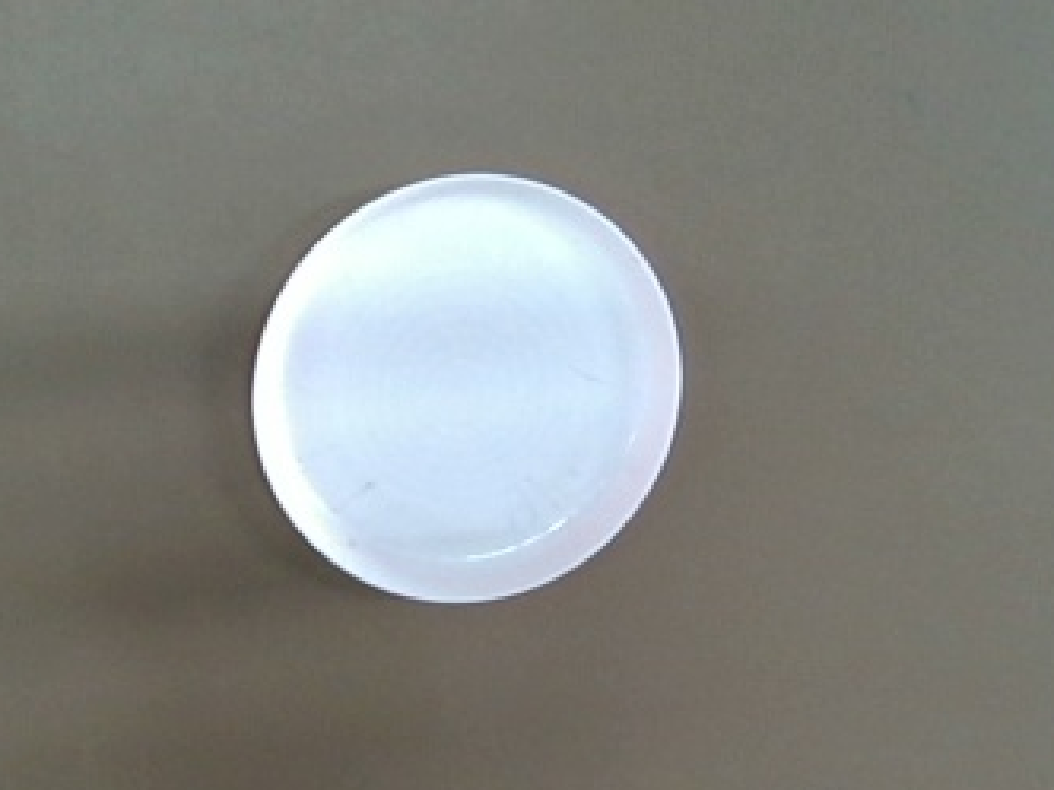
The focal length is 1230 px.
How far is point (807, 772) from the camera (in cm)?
62.6
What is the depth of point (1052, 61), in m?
0.52
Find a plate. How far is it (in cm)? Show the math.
Pixel: (471, 369)
Opposite edges: (311, 543), (621, 233)
Size in the image = sqrt((621 - 311)**2 + (543 - 233)**2) = 438 px
True size ~ 18.5 cm
Depth = focal length * true size / size in the image = 1230 * 18.5 / 438 = 52.0 cm
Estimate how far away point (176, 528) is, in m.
0.55
